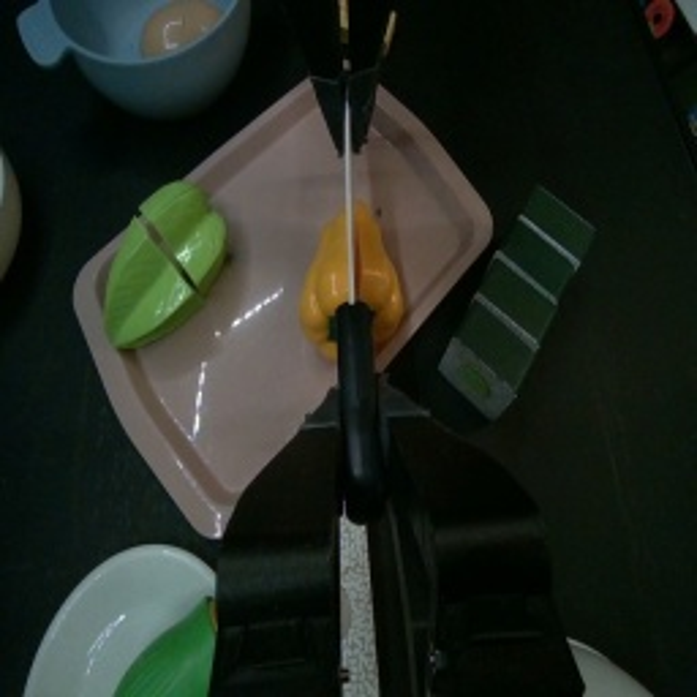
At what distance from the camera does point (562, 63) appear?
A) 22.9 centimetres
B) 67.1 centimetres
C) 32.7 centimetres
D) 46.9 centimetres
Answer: C
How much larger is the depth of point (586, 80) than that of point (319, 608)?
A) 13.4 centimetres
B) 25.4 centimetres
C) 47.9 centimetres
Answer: B
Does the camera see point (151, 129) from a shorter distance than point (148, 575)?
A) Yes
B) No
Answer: B
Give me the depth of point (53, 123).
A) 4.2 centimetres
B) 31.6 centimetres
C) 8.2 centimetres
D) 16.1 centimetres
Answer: B
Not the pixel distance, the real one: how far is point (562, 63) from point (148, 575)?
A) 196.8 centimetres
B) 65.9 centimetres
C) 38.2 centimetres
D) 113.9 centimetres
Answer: C
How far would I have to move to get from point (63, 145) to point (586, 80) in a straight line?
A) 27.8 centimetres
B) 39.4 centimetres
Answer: B
